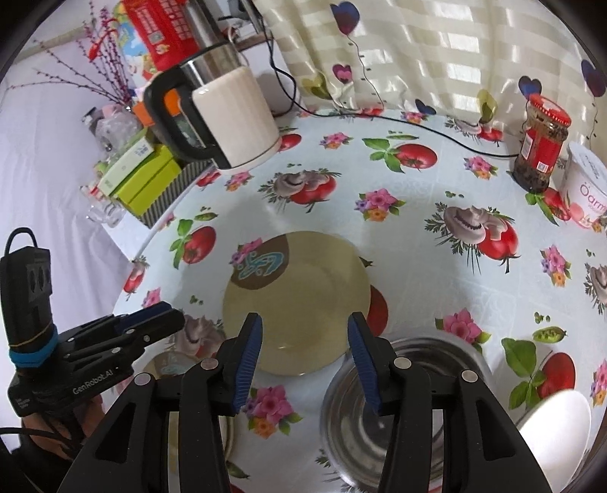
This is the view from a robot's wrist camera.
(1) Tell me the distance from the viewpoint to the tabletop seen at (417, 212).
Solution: The tabletop seen at (417, 212) sits about 24.1 cm away.
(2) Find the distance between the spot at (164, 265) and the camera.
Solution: Roughly 33.2 cm from the viewpoint.
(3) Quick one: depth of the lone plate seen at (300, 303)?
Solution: 22.5 cm from the camera.
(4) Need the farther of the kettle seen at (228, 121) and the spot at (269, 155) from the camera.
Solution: Farther: the spot at (269, 155)
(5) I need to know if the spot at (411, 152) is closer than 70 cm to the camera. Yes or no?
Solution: yes
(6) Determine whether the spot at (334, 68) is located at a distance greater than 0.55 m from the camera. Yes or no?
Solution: no
